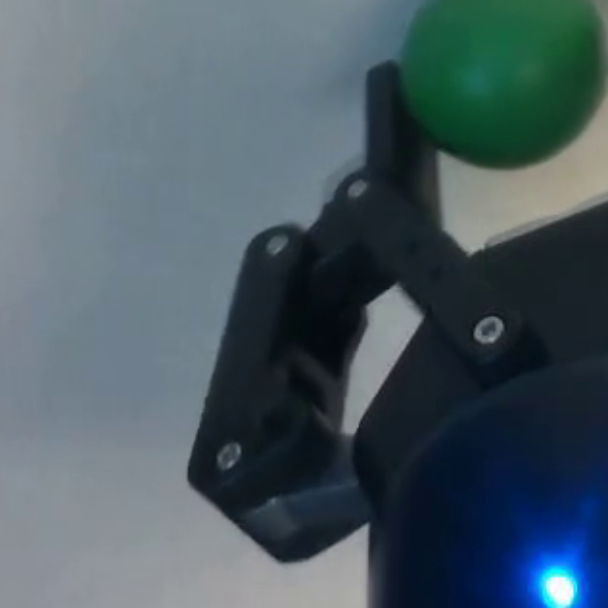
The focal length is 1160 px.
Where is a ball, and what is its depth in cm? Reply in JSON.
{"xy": [503, 66], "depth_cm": 22.0}
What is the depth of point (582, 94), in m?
0.229
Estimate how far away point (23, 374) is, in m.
0.348
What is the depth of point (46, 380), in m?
0.349
